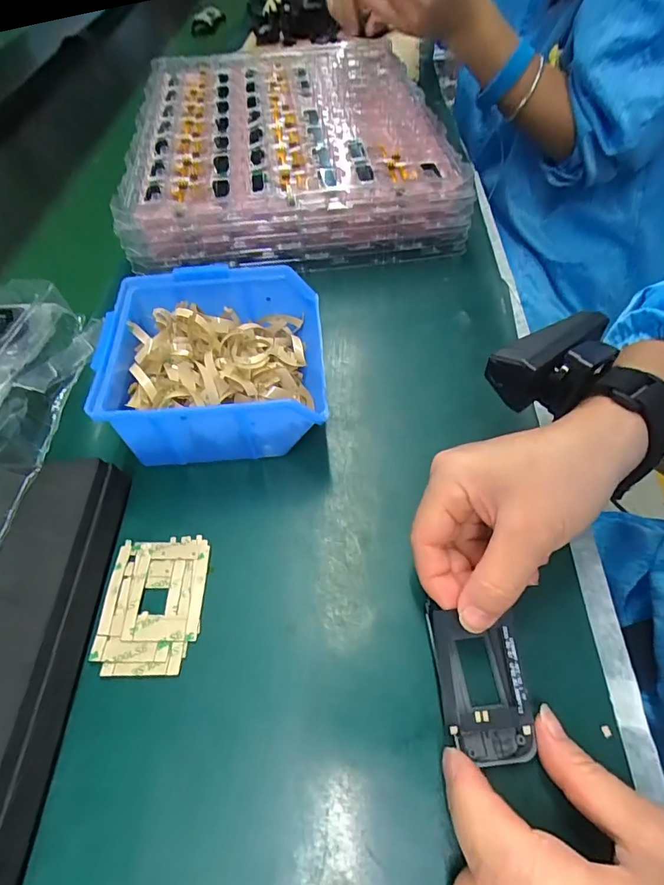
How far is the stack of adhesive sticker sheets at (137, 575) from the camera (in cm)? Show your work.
Endpoints: (173, 537), (136, 677)
Physical size ~ 7.9 cm
Apparent size = sqrt((173 - 136)**2 + (677 - 537)**2) = 145 px
Focal length ~ 450 px
Distance = focal length * physical size / apparent size = 450 * 7.9 / 145 = 24.5 cm
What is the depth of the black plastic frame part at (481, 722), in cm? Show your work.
Endpoints: (455, 611), (481, 768)
Physical size ~ 7.7 cm
Apparent size = sqrt((481 - 455)**2 + (768 - 611)**2) = 159 px
Distance = focal length * physical size / apparent size = 450 * 7.7 / 159 = 21.8 cm
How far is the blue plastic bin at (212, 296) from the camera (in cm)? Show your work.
Endpoints: (91, 364), (324, 364)
Physical size ~ 15.4 cm
Apparent size = 324 - 91 = 233 px
Distance = focal length * physical size / apparent size = 450 * 15.4 / 233 = 29.7 cm
